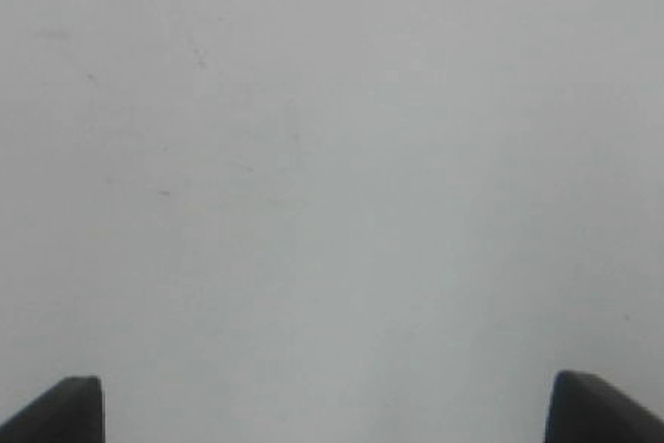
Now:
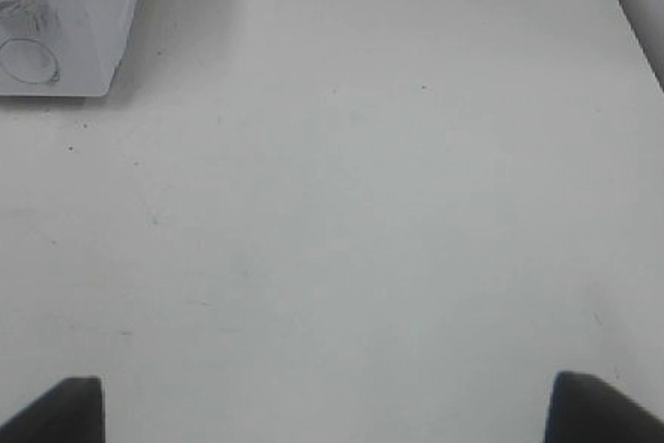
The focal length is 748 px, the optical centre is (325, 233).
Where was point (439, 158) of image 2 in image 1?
[529, 16]
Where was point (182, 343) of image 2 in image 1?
[224, 210]
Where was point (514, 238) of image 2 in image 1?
[598, 127]
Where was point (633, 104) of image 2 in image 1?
out of view
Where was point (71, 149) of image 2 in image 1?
out of view
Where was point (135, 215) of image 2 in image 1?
[180, 52]
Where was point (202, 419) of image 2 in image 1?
[240, 297]
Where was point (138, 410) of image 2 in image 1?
[176, 279]
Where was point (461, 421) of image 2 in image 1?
[507, 330]
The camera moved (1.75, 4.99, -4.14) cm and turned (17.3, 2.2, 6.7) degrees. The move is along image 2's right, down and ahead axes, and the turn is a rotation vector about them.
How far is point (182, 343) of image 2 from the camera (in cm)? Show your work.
Match in image 1: (224, 210)
Lens distortion: small
Without the rotation = (224, 210) rotated by (-17.3, -2.2, -6.7) degrees = (201, 456)
Disparity in y = 456 − 343 = 113 px
Pixels from centre = 456 − 233 = 223 px
Depth = (focal length × move down − pixels from centre × move ahead) / disparity = (748 × 4.99 − 223 × (-4.14)) / 113 = (3732.52 − (-923.22)) / 113 = 4655.74 / 113 = 41.2 cm
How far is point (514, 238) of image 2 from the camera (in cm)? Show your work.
Match in image 1: (598, 127)
Lens distortion: small
Without the rotation = (598, 127) rotated by (-17.3, -2.2, -6.7) degrees = (564, 325)
Disparity in y = 325 − 238 = 87 px
Pixels from centre = 325 − 233 = 92 px
Depth = (focal length × move down − pixels from centre × move ahead) / disparity = (748 × 4.99 − 92 × (-4.14)) / 87 = (3732.52 − (-380.88)) / 87 = 4113.4 / 87 = 47.3 cm
